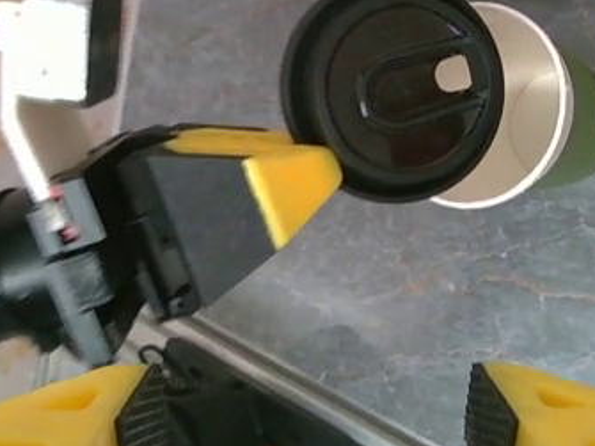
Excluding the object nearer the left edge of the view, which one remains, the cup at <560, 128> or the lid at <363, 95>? the cup
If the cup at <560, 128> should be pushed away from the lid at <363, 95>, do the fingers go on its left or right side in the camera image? left
